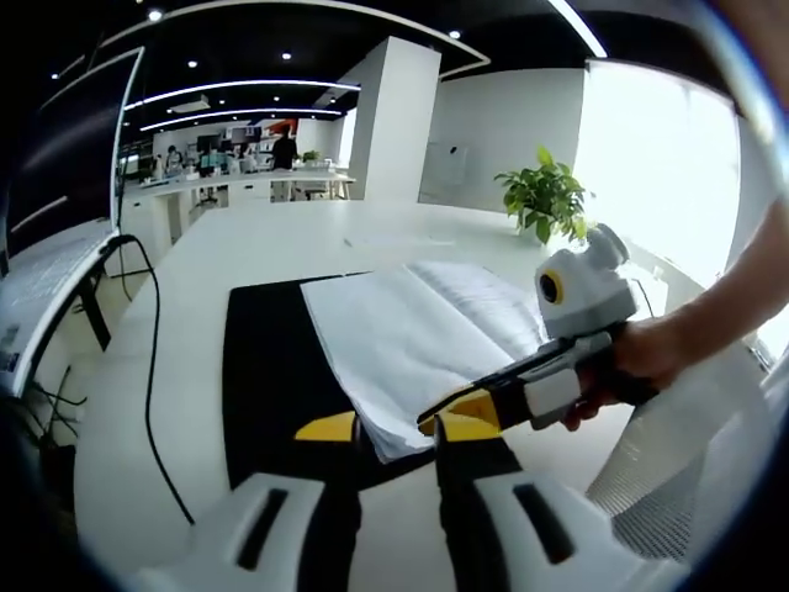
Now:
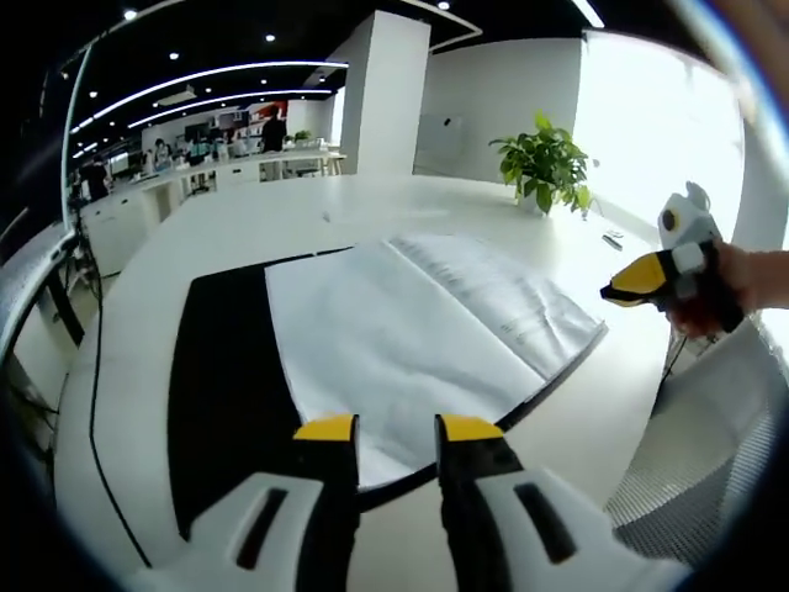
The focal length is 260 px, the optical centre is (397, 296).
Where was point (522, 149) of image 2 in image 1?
[524, 184]
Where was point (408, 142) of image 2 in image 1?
[415, 168]
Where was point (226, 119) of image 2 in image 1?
[238, 133]
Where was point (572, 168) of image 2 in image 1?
[570, 201]
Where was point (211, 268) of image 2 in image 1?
[246, 280]
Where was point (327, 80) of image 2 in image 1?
[337, 101]
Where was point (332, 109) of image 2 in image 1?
[341, 130]
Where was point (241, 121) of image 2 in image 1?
[252, 136]
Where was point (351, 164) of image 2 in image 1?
[360, 188]
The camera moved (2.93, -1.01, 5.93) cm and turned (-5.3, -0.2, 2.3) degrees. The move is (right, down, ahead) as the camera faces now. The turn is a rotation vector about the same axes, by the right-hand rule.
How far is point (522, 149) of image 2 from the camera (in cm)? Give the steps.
Match in image 1: (524, 184)
Lens distortion: too large to triangulate
Estimated depth: about 72.6 cm
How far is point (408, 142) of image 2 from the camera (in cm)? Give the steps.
Match in image 1: (415, 168)
Lens distortion: too large to triangulate
Estimated depth: about 265.5 cm
